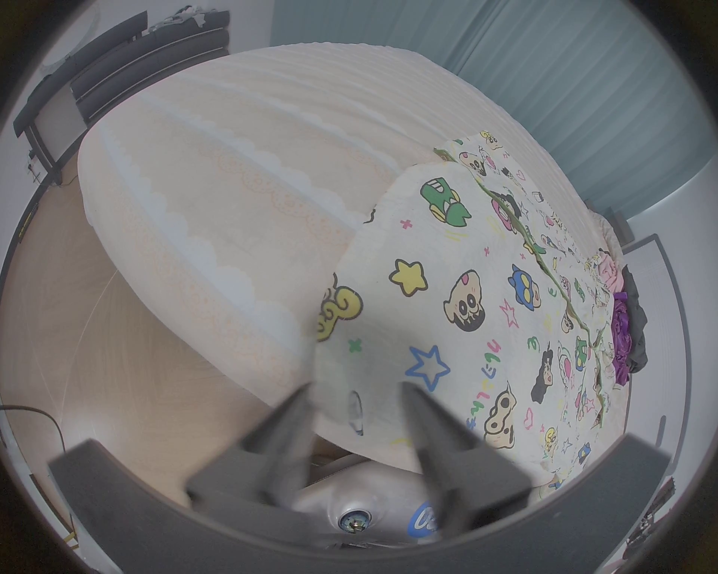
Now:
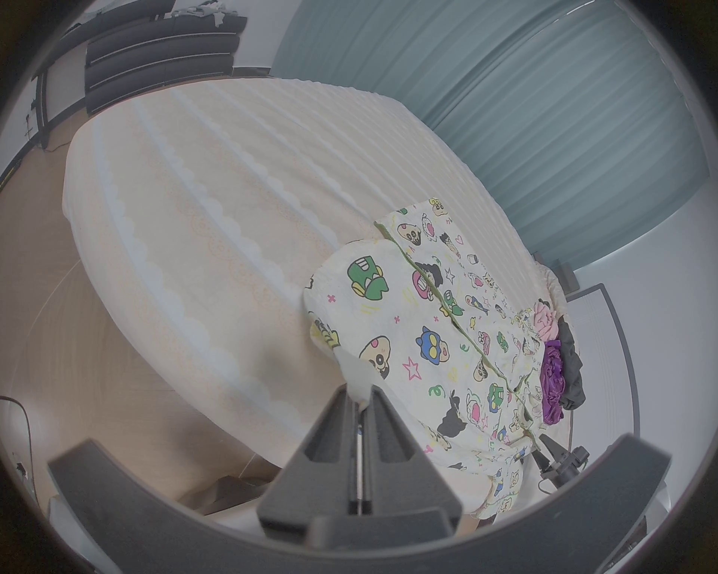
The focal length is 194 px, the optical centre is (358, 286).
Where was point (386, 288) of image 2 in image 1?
[468, 215]
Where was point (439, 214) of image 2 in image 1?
[495, 148]
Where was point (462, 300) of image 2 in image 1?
[539, 239]
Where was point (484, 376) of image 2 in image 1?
[570, 327]
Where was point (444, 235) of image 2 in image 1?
[505, 170]
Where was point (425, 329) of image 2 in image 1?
[515, 267]
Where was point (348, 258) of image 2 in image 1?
[418, 180]
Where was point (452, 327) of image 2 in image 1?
[538, 267]
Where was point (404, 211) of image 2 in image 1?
[459, 141]
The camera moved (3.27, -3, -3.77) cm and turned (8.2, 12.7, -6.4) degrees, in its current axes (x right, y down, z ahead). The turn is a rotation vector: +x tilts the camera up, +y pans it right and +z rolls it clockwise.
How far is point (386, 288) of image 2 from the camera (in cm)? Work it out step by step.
In image 1: (468, 215)
Lens distortion: too large to triangulate
Depth by eye ≈ 20.6 cm
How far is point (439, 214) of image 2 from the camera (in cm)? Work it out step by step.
In image 1: (495, 148)
Lens distortion: too large to triangulate
Depth by eye ≈ 37.3 cm
